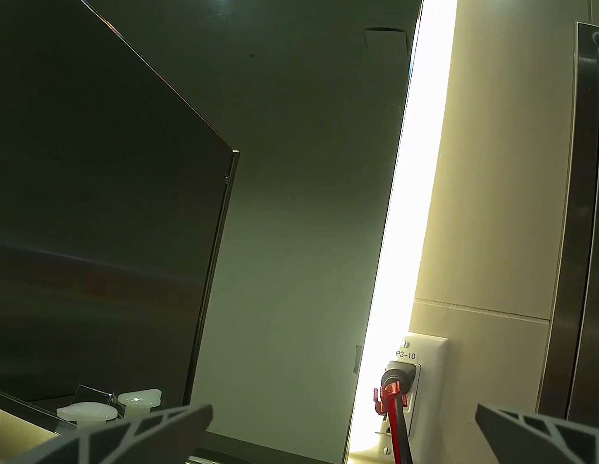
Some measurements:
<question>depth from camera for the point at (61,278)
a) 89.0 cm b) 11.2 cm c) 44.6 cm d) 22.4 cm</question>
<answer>c</answer>
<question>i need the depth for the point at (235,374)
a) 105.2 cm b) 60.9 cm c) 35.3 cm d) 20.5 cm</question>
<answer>c</answer>
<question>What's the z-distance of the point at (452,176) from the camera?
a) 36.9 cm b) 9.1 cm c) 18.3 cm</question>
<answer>a</answer>
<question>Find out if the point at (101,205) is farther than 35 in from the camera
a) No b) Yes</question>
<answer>a</answer>
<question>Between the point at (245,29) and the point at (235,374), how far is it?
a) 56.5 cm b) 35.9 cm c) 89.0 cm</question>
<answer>b</answer>
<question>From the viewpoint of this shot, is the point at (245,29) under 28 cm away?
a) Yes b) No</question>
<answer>b</answer>
